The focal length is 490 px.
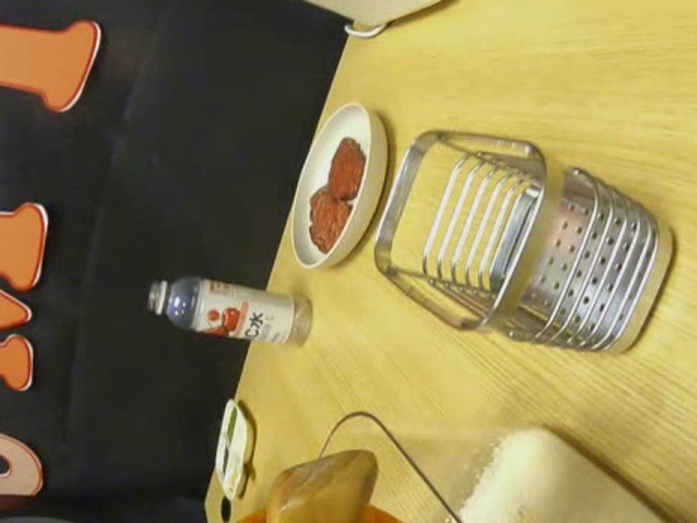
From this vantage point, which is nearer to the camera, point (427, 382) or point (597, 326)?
point (597, 326)

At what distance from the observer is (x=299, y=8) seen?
2.126 feet

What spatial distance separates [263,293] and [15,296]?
45.6 centimetres

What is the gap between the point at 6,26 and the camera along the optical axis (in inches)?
19.47

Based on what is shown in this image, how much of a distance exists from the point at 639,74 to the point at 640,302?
0.481ft

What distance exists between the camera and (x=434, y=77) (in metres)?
0.429

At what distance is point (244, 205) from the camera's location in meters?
0.733

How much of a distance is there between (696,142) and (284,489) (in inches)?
9.23

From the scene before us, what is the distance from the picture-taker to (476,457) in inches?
10.54

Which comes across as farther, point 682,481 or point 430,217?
point 430,217

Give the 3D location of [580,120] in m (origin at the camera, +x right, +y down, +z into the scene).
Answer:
(0.141, -0.097, 0.255)

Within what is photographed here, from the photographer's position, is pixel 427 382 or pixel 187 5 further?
pixel 187 5

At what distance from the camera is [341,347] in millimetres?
484

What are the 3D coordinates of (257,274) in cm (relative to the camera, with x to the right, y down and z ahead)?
(-15.0, 2.3, 78.2)

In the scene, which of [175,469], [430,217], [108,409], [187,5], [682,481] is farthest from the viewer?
[175,469]

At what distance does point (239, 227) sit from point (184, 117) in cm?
21.5

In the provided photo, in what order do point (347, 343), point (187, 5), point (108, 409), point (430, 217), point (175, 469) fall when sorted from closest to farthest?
point (430, 217) → point (347, 343) → point (187, 5) → point (108, 409) → point (175, 469)

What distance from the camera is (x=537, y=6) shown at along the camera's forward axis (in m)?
0.301

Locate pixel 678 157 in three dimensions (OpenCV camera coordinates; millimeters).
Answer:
(160, -60, 188)

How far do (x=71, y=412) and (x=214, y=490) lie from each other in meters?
0.340

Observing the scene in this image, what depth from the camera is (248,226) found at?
74.7cm

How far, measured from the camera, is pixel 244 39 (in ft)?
2.095

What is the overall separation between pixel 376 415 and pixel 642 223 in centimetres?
29.1
